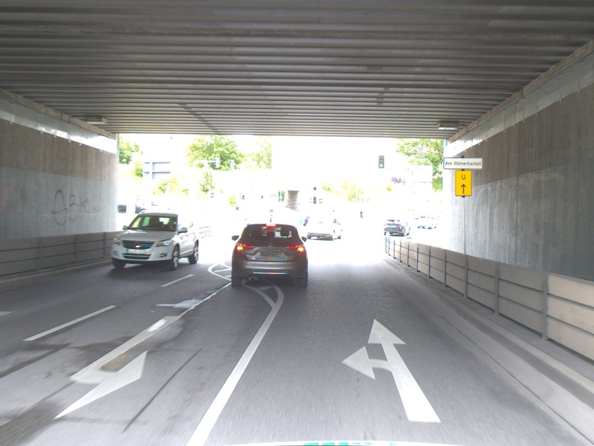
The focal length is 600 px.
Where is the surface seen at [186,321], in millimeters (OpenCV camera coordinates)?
(-1683, 1423, 9196)

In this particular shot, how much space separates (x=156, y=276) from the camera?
15785 mm

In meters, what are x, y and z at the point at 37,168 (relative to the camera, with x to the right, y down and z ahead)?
(-8.35, -1.66, 19.61)

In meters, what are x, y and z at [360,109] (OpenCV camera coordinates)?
(2.04, -3.48, 19.14)

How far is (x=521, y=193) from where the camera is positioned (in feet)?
51.6

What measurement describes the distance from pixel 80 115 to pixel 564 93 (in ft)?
53.0

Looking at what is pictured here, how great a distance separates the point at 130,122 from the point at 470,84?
13.0m

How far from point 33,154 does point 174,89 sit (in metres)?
5.53

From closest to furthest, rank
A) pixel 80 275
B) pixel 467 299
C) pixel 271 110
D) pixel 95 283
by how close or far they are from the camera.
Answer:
pixel 467 299 → pixel 95 283 → pixel 80 275 → pixel 271 110

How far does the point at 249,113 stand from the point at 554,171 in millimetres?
10660

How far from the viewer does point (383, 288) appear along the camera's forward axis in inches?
556

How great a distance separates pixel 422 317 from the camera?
32.2ft

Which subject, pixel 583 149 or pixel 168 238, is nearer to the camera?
pixel 583 149

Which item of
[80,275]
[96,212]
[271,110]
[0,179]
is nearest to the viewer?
[80,275]

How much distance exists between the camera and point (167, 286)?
45.1 ft

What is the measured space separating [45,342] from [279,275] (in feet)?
19.8

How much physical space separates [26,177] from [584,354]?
17278 millimetres

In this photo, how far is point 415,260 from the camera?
1875cm

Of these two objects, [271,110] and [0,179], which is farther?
[271,110]

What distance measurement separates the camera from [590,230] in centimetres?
1148

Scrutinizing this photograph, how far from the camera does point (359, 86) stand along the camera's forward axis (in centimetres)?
1620

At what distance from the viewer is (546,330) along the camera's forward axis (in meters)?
7.41

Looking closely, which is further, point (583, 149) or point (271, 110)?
point (271, 110)
